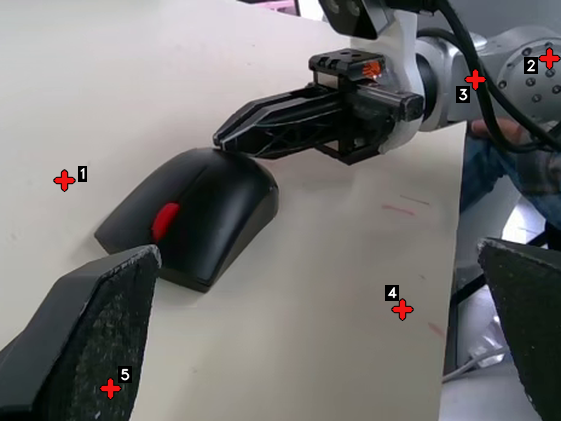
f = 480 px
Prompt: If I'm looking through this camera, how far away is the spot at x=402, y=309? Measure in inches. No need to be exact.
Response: Around 9 in

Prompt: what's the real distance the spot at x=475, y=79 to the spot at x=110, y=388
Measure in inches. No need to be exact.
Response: Around 11 in

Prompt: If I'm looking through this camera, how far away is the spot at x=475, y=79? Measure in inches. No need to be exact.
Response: Around 11 in

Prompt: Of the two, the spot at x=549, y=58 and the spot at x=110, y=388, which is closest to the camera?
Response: The spot at x=110, y=388

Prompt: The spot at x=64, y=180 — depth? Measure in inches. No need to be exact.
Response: Around 10 in

